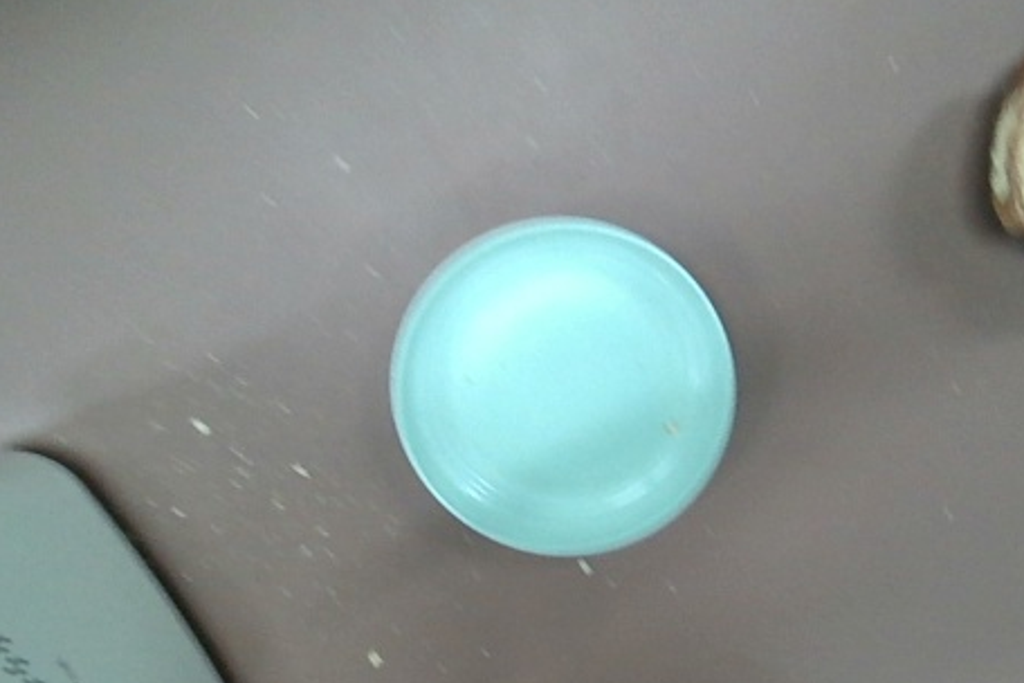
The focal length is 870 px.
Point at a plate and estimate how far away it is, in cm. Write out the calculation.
Position in the image: (562, 367)
Edge pixels: (441, 265), (684, 508)
Size in pixels = √((684 - 441)² + (508 - 265)²) = 344 px
Physical size ≈ 20.4 cm
Depth = focal length · physical size / size in pixels = 870 · 20.4 / 344 = 51.6 cm
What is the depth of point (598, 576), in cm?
56.0
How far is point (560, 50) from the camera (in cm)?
48.2
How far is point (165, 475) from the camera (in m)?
0.533
